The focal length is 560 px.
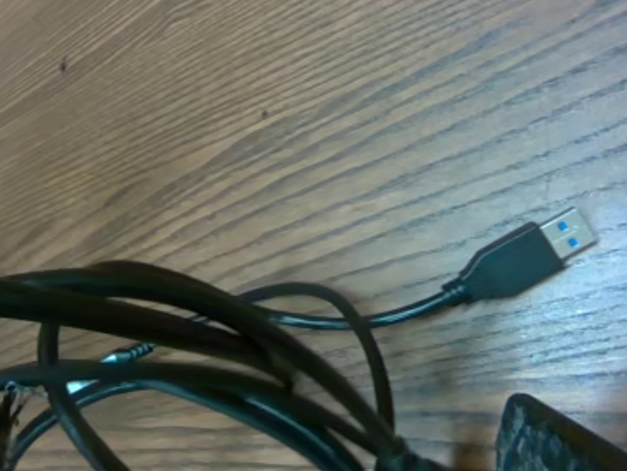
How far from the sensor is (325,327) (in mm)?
220

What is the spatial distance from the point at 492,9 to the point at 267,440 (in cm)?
18.7

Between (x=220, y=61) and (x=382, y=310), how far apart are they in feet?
0.483

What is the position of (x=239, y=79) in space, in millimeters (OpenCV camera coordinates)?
(-36, -75, 264)

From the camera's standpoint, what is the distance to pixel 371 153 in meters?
0.224

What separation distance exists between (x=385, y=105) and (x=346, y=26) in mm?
43

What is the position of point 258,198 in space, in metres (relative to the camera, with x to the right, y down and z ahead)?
(-0.025, -0.017, 0.247)

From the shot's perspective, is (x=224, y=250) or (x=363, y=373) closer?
(x=363, y=373)

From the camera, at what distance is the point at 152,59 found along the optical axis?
29.7 centimetres

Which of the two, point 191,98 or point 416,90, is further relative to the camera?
point 191,98

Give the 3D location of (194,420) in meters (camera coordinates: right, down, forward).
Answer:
(-0.053, 0.082, 0.246)

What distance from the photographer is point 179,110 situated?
0.920ft

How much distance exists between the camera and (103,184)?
30.1 centimetres

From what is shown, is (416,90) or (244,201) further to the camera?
(244,201)

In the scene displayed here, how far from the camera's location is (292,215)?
0.779 feet

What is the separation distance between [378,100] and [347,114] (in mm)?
14

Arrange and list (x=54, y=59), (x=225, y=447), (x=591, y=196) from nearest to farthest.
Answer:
(x=591, y=196)
(x=225, y=447)
(x=54, y=59)

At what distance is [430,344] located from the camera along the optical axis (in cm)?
20.2

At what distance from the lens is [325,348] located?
22.1 cm

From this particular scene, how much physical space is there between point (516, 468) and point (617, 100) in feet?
0.451

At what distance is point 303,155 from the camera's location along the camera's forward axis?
9.43 inches

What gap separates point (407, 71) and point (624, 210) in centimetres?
9.1

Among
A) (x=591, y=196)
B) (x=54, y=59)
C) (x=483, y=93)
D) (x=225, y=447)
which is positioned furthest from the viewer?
(x=54, y=59)
